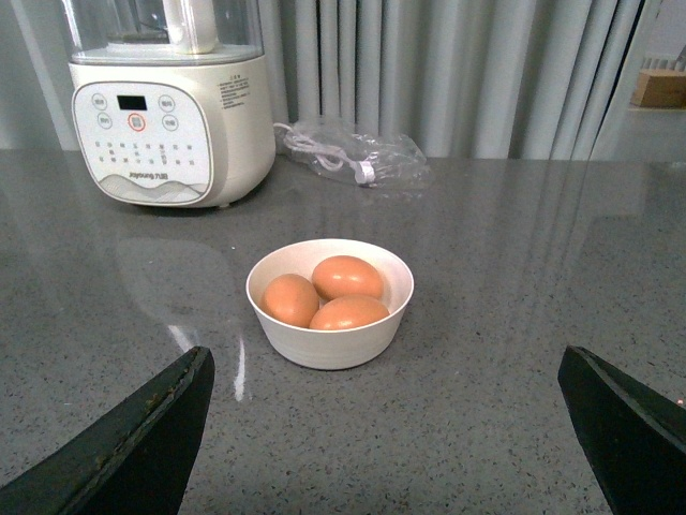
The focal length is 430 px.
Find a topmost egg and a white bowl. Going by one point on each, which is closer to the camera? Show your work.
Topmost egg: at (339, 276), depth ≈ 32.8 cm
White bowl: at (308, 348), depth ≈ 27.3 cm
Compare the depths: 27.3 < 32.8
Closer to the camera: white bowl
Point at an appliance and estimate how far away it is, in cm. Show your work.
Location: (173, 112)
Edges: (72, 109), (268, 91)
Apparent span = √((268 - 72)² + (109 - 91)²) = 197 px
Actual span ≈ 21.4 cm
Depth = focal length · actual span / apparent span = 430 · 21.4 / 197 = 46.7 cm
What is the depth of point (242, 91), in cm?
46.8
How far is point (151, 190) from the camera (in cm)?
47.7
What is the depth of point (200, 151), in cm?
45.0
